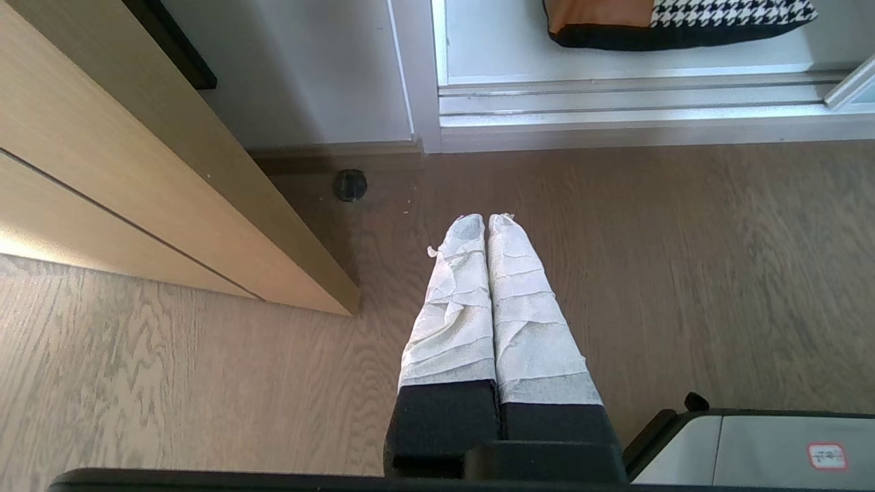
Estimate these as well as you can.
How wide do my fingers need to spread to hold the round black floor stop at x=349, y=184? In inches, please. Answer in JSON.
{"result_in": 2.5}

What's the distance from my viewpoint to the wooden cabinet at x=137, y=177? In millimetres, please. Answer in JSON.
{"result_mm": 314}

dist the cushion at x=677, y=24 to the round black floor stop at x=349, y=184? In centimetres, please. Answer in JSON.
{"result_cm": 61.7}

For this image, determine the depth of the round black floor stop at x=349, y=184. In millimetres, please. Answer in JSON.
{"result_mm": 821}

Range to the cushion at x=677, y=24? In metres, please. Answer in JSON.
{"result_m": 0.728}

